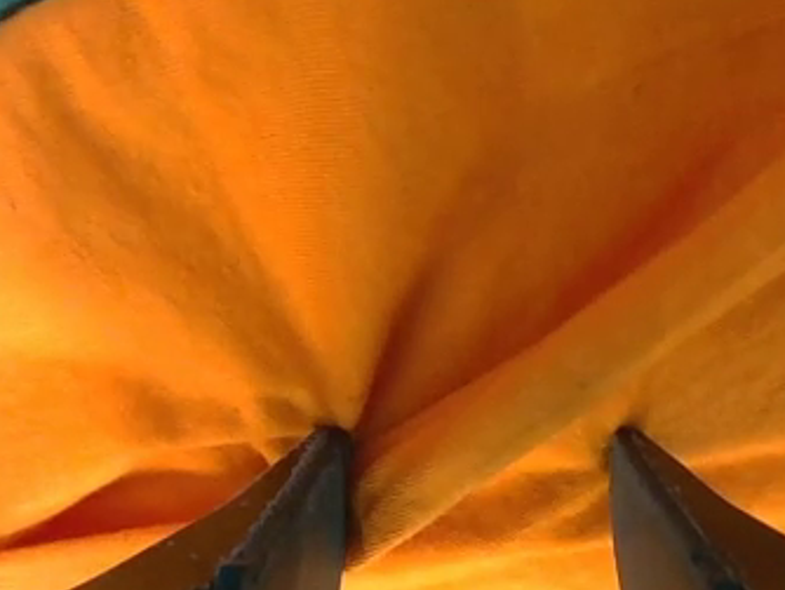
fingertip distance (the orange cloth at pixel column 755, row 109):
0.068 m
